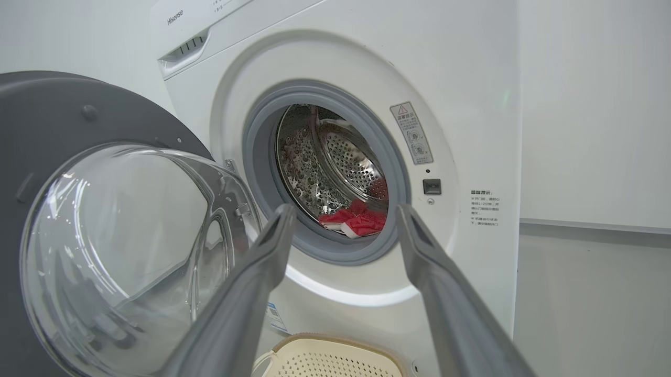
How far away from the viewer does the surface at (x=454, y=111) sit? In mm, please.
~256 mm
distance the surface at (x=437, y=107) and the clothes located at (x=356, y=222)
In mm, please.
~297 mm
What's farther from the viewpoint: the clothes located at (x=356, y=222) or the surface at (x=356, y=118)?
the clothes located at (x=356, y=222)
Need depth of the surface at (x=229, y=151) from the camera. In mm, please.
~492 mm
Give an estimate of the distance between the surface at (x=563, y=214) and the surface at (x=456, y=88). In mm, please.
~789 mm
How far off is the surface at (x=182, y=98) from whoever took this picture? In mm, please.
~474 mm
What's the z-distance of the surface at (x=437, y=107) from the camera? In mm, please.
~261 mm
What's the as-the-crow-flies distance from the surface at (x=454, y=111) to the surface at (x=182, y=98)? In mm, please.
~467 mm
